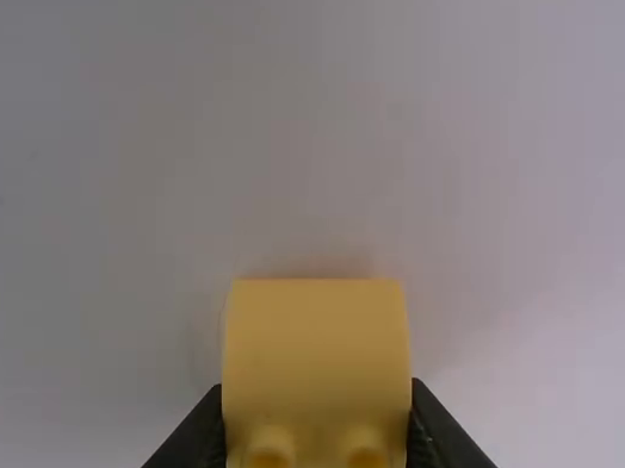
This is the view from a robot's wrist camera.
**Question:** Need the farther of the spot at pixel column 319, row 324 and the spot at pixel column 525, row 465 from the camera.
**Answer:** the spot at pixel column 525, row 465

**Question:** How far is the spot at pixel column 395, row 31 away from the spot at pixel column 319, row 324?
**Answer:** about 2.0in

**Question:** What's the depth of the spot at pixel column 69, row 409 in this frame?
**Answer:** about 3.6in

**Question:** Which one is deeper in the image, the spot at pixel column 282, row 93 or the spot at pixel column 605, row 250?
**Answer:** the spot at pixel column 605, row 250

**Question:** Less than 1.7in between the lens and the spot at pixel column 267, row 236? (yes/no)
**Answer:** no

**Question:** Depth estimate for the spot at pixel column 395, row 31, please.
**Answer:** about 3.1in

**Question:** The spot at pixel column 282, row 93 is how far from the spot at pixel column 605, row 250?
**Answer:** about 3.5in

